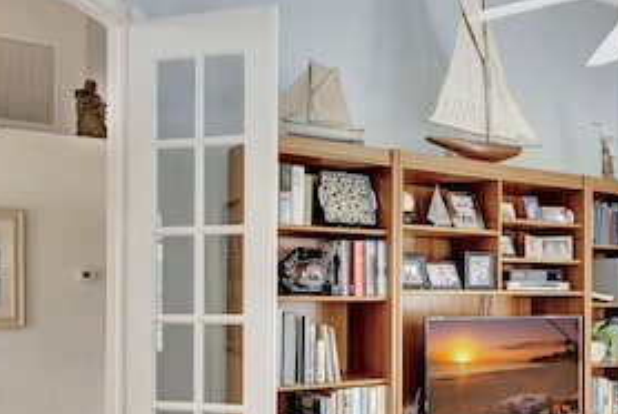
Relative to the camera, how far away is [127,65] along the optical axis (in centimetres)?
285

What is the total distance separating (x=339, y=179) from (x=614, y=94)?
2.18 m

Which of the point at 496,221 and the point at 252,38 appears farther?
the point at 496,221

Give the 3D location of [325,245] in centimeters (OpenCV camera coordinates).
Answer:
(8, 17, 308)

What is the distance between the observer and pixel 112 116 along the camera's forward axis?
285 cm

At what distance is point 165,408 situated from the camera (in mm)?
2724

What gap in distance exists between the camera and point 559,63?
4.11m

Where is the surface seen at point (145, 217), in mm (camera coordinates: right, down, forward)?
(-601, 43, 2784)

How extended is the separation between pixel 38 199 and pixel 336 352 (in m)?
2.43

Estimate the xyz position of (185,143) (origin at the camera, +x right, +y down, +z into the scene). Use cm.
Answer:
(-45, -23, 278)

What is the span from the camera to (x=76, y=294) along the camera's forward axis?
4.72m

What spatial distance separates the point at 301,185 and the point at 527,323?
4.31 feet

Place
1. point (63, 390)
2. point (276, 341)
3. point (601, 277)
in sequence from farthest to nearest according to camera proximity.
point (63, 390) > point (601, 277) > point (276, 341)

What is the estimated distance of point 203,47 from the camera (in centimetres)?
277

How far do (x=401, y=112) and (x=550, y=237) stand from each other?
0.98 meters

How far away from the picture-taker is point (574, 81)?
4158 millimetres

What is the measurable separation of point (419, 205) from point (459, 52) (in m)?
0.72

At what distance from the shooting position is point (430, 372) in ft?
10.3

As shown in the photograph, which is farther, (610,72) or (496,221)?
(610,72)

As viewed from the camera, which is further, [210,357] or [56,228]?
[56,228]

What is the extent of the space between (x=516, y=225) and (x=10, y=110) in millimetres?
3274

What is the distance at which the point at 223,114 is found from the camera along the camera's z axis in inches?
109

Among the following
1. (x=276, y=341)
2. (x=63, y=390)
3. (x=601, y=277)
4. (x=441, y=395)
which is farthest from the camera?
(x=63, y=390)
